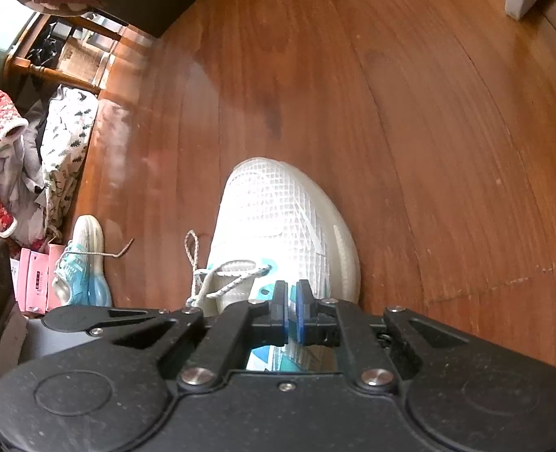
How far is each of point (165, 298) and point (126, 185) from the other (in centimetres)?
25.9

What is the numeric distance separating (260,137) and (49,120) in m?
0.95

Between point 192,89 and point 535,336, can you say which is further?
point 192,89

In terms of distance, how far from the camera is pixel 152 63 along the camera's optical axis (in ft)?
1.88

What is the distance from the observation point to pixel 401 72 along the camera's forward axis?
0.697 ft

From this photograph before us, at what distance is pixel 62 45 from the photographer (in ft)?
2.79

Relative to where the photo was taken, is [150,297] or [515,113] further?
[150,297]

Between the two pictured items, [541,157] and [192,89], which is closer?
[541,157]

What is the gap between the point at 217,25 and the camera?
421 mm

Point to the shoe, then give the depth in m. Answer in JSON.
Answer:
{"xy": [282, 215], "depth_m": 0.201}

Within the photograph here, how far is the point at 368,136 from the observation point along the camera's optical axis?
0.23 m

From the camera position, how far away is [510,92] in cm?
15.4

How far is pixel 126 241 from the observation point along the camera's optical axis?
1.543 feet

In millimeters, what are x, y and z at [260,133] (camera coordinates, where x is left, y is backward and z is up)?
(18, -302, 94)

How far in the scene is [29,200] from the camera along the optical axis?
77.5 centimetres

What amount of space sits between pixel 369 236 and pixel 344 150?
0.07m

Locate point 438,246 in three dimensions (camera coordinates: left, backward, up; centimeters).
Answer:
(-10.6, -18.1, -1.4)

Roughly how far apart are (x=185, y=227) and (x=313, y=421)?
0.33 m
